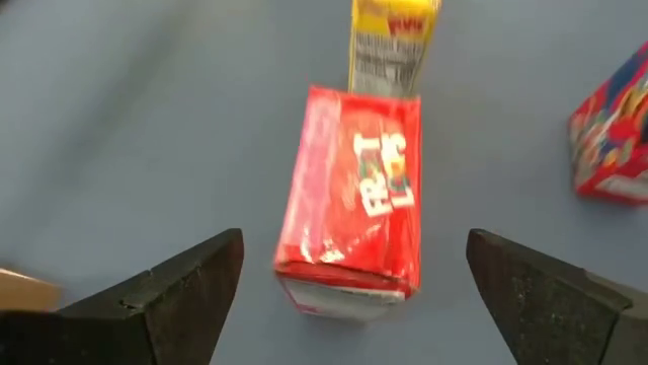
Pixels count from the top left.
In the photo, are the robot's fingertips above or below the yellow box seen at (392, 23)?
below

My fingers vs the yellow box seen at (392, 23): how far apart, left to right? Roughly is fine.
2 centimetres to the right

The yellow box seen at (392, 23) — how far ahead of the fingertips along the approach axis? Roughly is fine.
about 8 centimetres

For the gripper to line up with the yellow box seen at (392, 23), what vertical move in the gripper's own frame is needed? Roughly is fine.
8 centimetres up

